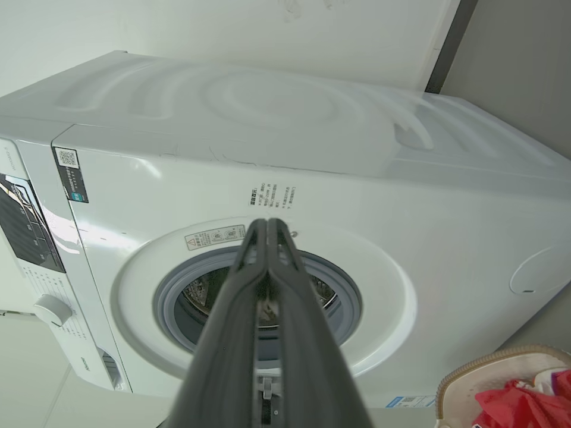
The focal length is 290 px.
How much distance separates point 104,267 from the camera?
37.3 cm

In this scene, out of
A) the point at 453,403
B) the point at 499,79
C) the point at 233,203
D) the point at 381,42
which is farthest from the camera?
the point at 381,42

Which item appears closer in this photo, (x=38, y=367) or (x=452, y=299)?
(x=452, y=299)

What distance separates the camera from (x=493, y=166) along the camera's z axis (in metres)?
0.400

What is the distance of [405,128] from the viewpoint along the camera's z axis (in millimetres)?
478

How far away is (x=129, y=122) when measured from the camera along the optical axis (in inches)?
12.85

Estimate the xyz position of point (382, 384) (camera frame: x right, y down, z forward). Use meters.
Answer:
(0.200, 0.353, 0.622)

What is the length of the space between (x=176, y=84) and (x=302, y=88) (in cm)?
25.4

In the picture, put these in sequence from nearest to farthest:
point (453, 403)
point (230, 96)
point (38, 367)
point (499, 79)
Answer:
point (230, 96), point (453, 403), point (499, 79), point (38, 367)

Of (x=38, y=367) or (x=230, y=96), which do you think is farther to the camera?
(x=38, y=367)

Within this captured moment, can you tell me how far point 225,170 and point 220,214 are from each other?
5.6 centimetres

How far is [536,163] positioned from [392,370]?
0.433 meters

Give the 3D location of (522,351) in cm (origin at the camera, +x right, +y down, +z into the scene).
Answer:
(30.2, 17.5, 38.8)

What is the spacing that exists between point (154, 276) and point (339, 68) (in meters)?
0.714

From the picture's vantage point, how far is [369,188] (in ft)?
1.057

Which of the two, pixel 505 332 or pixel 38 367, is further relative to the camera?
pixel 38 367

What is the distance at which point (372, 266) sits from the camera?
16.82 inches

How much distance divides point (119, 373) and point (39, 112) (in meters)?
0.503

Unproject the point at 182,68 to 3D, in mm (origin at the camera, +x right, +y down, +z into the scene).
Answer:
(-209, -294, 574)

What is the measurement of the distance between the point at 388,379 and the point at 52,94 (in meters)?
0.754

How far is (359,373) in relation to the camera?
0.581 meters

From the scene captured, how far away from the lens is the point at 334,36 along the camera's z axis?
2.494 feet

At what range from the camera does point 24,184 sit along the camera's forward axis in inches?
11.68
